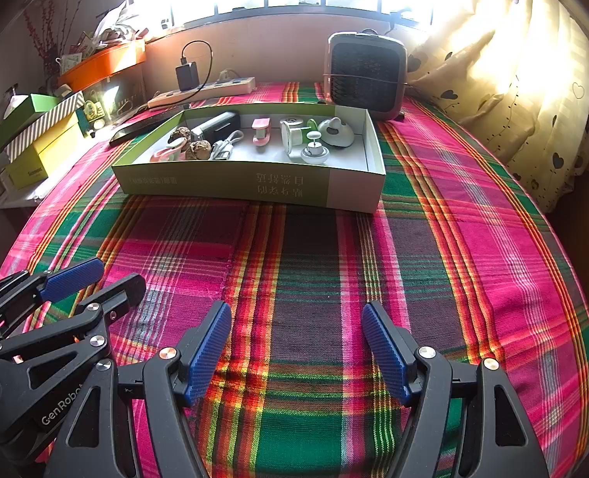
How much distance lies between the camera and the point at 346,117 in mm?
244

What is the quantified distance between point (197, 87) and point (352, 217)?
49.9 centimetres

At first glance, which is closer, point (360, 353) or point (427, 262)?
point (360, 353)

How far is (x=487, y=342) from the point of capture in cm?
9.9

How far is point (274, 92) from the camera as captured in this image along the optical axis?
1.376ft

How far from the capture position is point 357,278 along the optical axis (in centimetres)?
13.5

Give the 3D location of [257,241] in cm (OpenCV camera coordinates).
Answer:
(-2.4, 0.2, 15.4)

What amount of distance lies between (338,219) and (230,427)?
0.144 meters

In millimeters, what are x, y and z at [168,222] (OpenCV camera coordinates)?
(-99, -14, 169)

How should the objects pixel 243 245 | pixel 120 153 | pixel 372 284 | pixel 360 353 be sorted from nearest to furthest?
pixel 360 353, pixel 372 284, pixel 243 245, pixel 120 153

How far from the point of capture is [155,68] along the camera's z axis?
1.555ft

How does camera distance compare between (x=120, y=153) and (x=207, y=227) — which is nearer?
(x=207, y=227)

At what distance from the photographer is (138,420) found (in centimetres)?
7.5

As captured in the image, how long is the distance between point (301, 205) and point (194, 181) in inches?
3.33

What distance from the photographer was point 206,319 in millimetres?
92

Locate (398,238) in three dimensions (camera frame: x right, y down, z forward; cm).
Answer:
(7.1, 0.0, 15.4)

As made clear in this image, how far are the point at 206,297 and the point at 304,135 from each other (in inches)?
6.54

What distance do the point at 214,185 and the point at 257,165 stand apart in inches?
1.63

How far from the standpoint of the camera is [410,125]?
0.307 m

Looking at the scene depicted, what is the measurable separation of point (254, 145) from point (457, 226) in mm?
211

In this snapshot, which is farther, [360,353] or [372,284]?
[372,284]

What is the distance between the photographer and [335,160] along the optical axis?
0.705 feet

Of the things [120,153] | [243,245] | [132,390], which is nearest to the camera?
[132,390]
